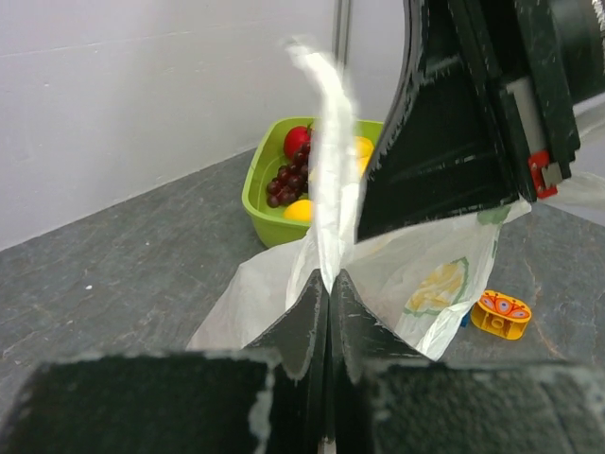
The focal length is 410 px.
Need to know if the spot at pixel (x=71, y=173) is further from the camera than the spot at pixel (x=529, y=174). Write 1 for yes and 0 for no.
1
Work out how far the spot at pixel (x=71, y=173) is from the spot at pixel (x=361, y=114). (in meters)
approximately 0.616 m
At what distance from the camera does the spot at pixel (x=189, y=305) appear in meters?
approximately 0.506 m
